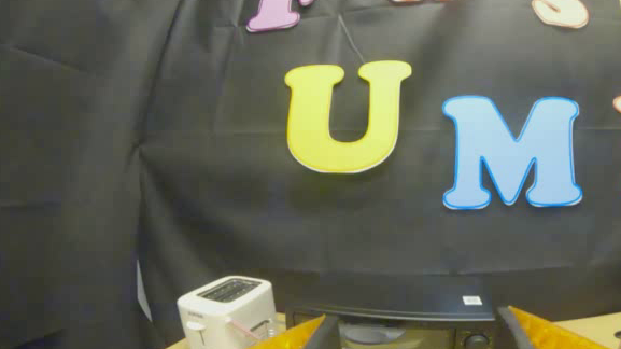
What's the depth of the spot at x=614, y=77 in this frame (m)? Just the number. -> 0.669
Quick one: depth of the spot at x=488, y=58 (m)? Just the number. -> 0.814
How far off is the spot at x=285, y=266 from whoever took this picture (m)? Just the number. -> 0.944
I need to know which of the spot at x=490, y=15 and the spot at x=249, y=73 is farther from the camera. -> spot at x=249, y=73
